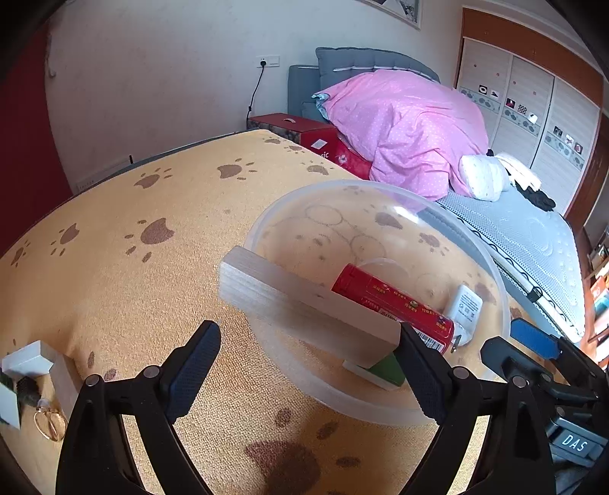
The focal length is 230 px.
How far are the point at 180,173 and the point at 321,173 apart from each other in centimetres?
20.6

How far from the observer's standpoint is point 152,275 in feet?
0.57

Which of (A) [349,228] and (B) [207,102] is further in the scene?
(B) [207,102]

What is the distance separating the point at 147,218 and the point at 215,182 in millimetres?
99

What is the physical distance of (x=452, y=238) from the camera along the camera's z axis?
0.23 m

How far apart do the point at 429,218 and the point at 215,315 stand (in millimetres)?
239

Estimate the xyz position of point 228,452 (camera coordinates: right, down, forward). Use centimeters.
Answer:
(-4.4, 11.2, 9.5)

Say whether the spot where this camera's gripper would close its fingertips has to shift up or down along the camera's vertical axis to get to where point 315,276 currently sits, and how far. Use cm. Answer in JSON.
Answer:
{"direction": "up", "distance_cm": 2.0}

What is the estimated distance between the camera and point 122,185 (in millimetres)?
273

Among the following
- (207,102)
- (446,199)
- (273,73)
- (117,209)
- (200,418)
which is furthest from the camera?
(273,73)

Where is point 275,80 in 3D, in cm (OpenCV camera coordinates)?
(-19.6, -120.0, 123.4)

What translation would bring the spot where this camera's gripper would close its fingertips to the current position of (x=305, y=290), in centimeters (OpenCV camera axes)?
(0.1, -2.1, -2.7)

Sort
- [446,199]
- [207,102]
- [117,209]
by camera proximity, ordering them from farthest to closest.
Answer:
[207,102] → [446,199] → [117,209]

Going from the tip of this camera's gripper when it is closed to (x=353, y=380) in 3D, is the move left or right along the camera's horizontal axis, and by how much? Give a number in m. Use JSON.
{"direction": "right", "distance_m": 0.031}

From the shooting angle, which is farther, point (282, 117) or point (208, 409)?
point (282, 117)

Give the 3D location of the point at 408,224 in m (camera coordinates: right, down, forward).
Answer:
(0.119, -0.039, 0.250)

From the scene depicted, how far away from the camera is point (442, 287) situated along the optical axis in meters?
0.19

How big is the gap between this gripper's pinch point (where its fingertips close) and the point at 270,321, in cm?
2.5

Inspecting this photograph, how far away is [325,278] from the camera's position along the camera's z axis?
18.9cm

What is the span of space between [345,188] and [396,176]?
923 mm

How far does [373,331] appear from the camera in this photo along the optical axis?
0.10 metres

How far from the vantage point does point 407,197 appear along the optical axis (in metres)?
0.23

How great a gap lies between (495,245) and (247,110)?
1.58 m

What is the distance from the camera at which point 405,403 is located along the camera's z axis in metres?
0.12

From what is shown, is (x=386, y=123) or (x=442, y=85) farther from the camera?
(x=442, y=85)

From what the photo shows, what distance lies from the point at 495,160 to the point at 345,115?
969 mm

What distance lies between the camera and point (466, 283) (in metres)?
0.20
